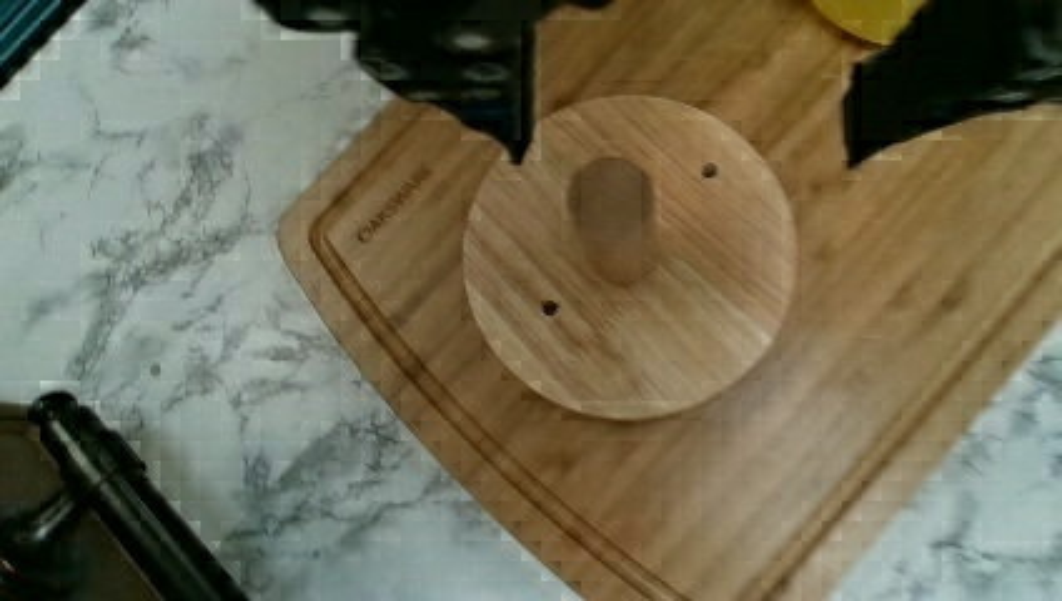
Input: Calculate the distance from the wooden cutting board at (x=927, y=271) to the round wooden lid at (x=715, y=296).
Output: Roughly 9.6 centimetres.
